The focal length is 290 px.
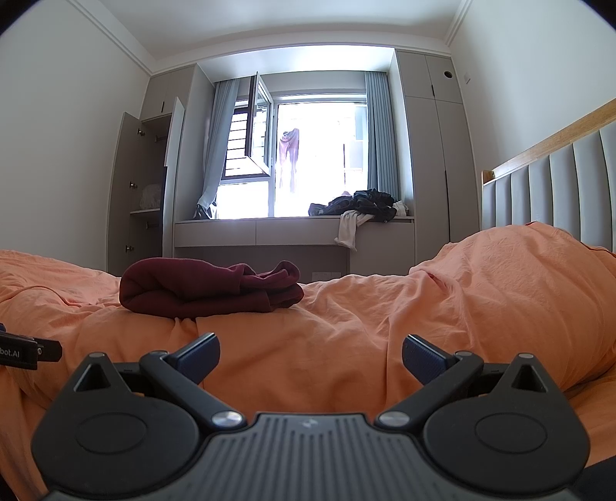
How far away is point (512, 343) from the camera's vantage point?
8.54 inches

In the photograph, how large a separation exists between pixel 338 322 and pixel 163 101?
2746mm

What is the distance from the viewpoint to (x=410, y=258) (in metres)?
1.935

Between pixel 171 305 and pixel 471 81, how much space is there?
249.7 centimetres

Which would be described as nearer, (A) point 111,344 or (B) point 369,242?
(A) point 111,344

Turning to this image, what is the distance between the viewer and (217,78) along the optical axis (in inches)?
93.12

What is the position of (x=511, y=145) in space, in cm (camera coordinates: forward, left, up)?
(134.9, -126.1, 77.3)

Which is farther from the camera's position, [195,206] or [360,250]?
[195,206]

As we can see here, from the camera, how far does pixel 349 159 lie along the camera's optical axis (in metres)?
2.661

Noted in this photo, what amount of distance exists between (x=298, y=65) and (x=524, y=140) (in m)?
2.148

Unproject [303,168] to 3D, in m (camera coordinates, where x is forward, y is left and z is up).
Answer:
(2.723, 0.082, 0.993)

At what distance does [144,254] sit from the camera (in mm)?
2353

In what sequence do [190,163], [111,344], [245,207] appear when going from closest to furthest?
[111,344] < [190,163] < [245,207]

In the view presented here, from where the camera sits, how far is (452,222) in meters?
1.912

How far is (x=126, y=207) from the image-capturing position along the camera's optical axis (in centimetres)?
208.6

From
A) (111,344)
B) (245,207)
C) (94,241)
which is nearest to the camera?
(111,344)

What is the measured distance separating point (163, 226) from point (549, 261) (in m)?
2.144

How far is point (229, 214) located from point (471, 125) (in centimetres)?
236.0

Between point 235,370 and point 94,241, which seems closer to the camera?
point 235,370

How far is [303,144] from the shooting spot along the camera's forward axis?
107.82 inches

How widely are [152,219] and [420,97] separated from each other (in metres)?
2.602

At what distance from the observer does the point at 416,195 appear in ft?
6.345

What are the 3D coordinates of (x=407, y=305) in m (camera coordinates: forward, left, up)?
(0.349, -0.122, -0.047)
